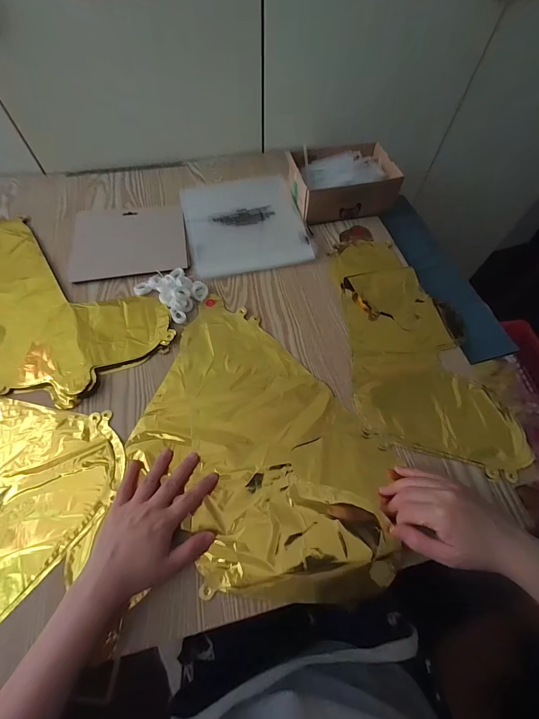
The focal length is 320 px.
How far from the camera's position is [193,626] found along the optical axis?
0.314m

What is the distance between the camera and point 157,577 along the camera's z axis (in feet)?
1.036

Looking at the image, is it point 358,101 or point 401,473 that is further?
point 358,101

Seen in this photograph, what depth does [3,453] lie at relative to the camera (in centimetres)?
39.1

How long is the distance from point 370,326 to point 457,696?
599 mm

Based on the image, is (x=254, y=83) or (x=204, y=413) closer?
(x=204, y=413)

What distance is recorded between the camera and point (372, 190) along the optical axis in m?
0.576

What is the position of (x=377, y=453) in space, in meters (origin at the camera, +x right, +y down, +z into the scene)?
(0.138, 0.120, 0.401)

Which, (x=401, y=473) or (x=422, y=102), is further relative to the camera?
(x=422, y=102)

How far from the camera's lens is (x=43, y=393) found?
1.419 ft

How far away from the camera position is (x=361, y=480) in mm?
380

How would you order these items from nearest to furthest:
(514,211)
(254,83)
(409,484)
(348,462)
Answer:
(409,484) → (348,462) → (254,83) → (514,211)

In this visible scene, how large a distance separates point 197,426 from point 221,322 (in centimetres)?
16.4

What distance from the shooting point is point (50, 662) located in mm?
258

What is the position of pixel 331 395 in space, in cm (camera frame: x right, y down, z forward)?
(8.6, 5.0, 43.8)

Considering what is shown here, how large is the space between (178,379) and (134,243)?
302mm

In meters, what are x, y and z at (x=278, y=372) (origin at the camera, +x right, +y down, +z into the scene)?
(0.012, 0.018, 0.452)

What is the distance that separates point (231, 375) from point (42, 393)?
0.852ft

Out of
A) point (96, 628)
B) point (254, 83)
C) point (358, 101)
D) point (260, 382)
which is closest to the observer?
point (96, 628)

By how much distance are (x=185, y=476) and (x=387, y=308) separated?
15.35 inches

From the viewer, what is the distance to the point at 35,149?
617 mm

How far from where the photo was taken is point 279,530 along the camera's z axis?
1.146ft

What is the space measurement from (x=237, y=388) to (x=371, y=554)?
25.1 cm
